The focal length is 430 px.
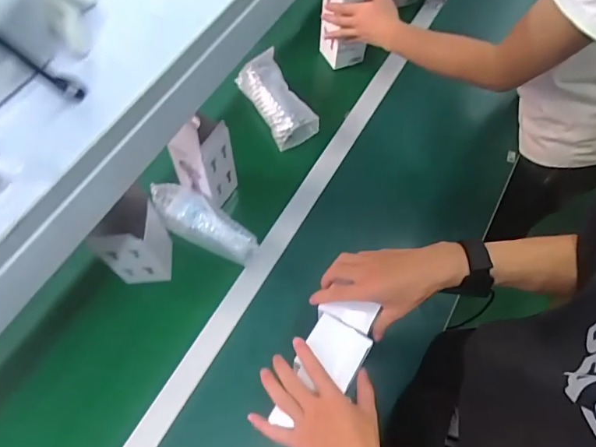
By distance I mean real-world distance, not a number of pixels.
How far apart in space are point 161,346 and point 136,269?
194 mm

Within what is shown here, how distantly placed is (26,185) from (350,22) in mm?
733

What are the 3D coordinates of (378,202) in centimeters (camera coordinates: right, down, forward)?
(16.2, -4.3, 87.5)

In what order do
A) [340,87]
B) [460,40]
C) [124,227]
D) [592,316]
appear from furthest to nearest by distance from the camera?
[340,87], [460,40], [124,227], [592,316]

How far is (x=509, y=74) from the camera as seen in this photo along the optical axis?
2.149 feet

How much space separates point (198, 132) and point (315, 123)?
29.8cm

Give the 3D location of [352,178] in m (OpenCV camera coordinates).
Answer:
(0.107, -0.088, 0.852)

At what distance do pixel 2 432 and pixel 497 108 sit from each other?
1.082m

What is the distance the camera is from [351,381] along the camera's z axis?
508 mm

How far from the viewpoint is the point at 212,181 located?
710 mm

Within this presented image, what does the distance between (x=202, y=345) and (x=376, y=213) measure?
419 mm

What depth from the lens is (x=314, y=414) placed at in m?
0.468

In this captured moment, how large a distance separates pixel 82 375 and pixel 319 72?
0.771m

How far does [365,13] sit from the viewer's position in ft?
2.670

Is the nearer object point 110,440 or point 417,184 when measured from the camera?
point 110,440

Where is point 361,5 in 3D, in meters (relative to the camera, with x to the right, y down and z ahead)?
(0.118, -0.402, 0.812)

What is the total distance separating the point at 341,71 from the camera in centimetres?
98.5

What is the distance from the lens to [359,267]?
20.88 inches

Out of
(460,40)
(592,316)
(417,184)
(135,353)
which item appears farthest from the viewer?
(417,184)

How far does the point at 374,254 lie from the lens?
1.768 feet

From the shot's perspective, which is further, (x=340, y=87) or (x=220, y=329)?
(x=340, y=87)

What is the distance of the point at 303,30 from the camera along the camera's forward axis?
0.894 meters

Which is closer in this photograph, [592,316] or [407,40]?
[592,316]
